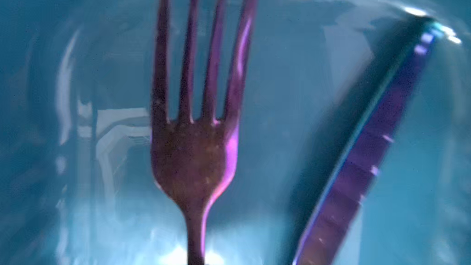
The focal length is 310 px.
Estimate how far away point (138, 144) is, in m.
0.10
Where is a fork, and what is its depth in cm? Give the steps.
Pixel: (194, 146)
Endpoints: (151, 163), (234, 174)
Size in pixels = √((234 - 151)² + (174 - 163)²) = 84 px
Real size ≈ 2.2 cm
Distance = focal length · real size / size in pixels = 310 · 2.2 / 84 = 8.1 cm
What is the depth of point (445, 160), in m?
0.10
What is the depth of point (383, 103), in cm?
9.9
